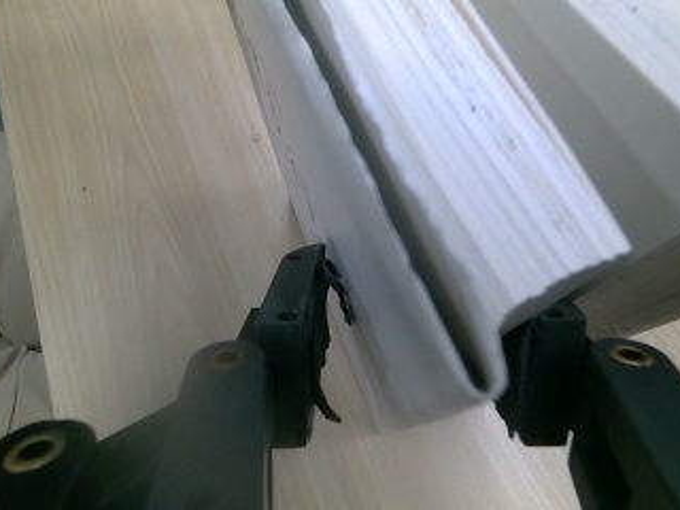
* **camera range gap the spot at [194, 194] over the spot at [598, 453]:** 22.2 centimetres.
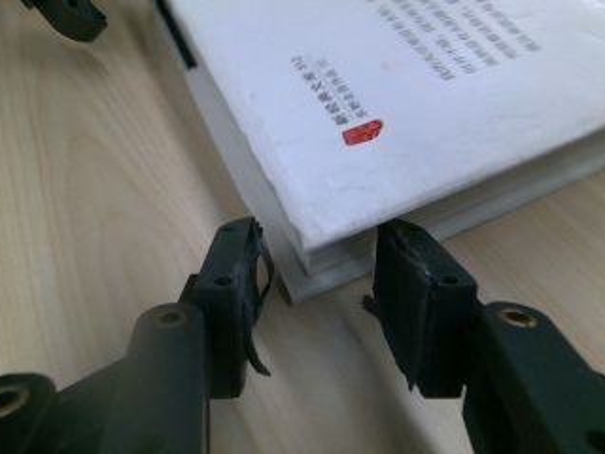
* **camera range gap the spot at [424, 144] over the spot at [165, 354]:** 3.6 centimetres.
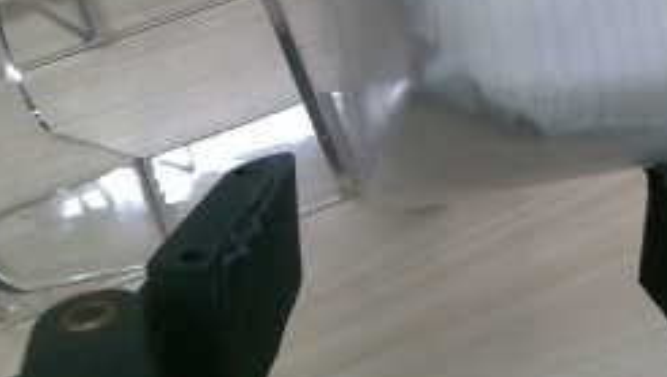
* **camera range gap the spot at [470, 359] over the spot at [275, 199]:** 15.7 centimetres.
